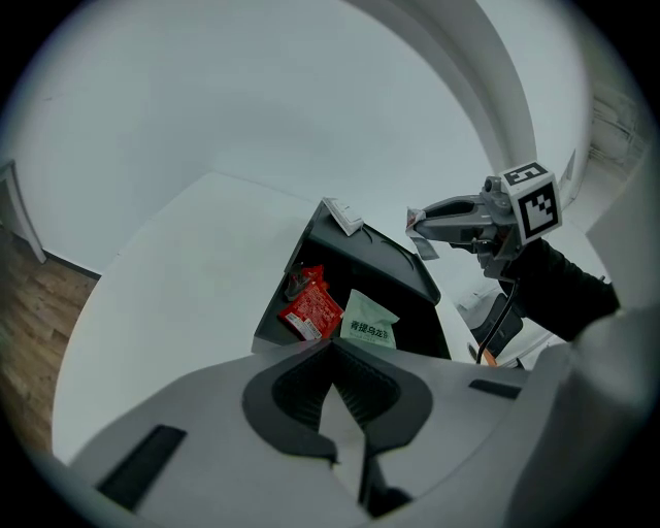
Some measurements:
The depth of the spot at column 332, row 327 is 18 cm.
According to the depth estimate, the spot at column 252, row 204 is 30 cm from the camera.
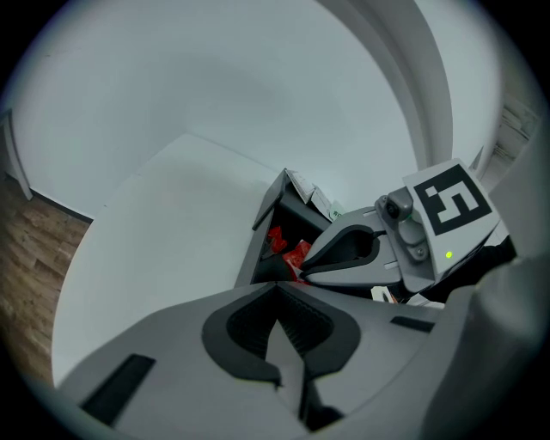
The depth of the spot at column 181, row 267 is 13 cm.
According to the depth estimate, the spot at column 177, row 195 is 18 cm from the camera.
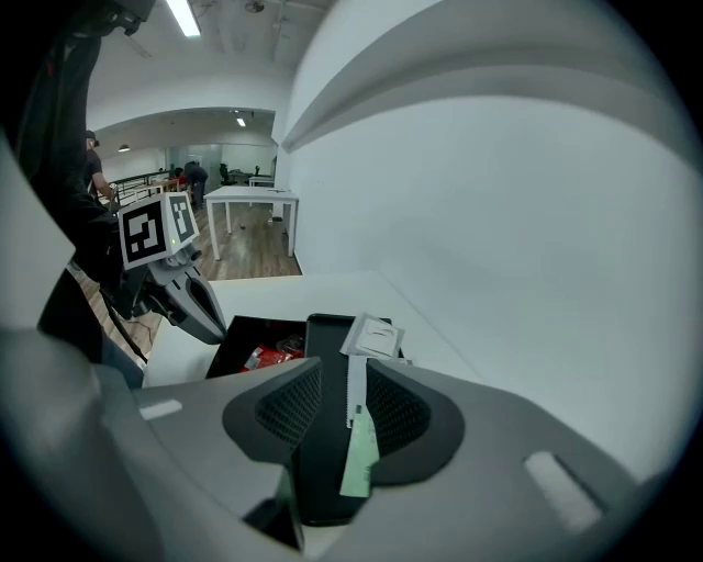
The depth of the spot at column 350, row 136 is 69 cm.
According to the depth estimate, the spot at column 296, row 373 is 8 cm from the camera.
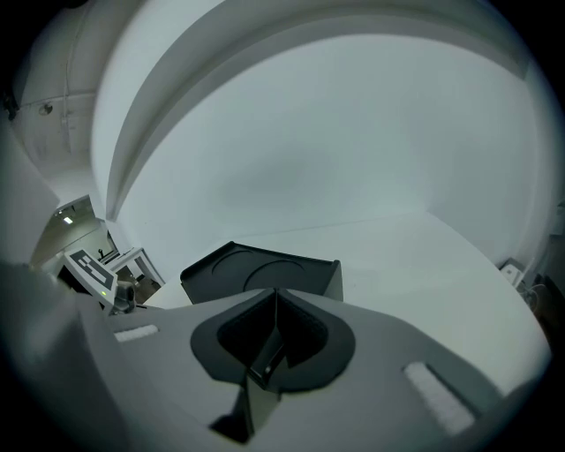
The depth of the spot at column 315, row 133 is 31 cm.
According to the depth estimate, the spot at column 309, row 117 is 30 cm from the camera.
